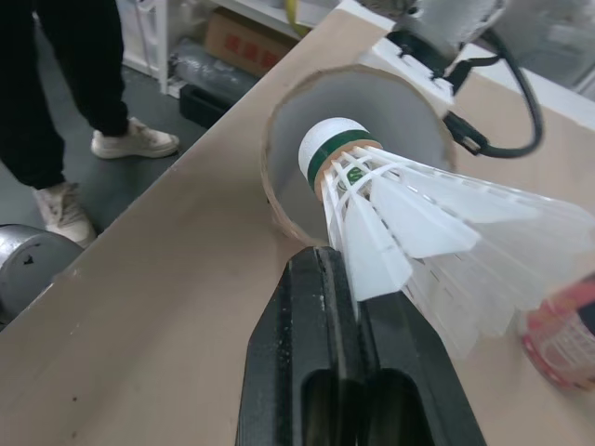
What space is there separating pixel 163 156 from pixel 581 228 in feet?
4.269

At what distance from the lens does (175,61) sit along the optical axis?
1.338 metres

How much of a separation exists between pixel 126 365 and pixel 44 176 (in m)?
0.936

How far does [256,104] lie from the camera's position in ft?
1.109

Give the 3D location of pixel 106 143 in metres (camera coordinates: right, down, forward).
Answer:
(-0.603, -0.252, 1.144)

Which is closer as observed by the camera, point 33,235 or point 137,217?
point 137,217

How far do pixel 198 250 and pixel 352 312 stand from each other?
185 millimetres

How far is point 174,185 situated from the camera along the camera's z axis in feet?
0.857

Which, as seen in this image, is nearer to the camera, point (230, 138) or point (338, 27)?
point (230, 138)

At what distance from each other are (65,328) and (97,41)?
0.884m

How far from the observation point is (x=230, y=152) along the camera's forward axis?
0.965 feet

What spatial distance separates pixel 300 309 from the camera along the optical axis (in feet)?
0.208

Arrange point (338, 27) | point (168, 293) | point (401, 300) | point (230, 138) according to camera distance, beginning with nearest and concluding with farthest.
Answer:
point (401, 300), point (168, 293), point (230, 138), point (338, 27)

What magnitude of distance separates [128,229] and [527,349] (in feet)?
0.934

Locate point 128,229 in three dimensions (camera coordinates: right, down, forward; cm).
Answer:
(-10.8, 0.4, 23.2)

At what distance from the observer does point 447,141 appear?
161 mm

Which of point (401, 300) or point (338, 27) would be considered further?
point (338, 27)

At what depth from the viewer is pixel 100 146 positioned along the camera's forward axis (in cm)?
114.5

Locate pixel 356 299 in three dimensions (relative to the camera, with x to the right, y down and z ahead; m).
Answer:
(0.011, 0.014, 0.067)

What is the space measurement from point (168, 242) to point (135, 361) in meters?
0.075

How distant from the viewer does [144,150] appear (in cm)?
119.9

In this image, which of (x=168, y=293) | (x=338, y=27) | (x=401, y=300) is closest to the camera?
(x=401, y=300)

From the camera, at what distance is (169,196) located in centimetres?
25.5
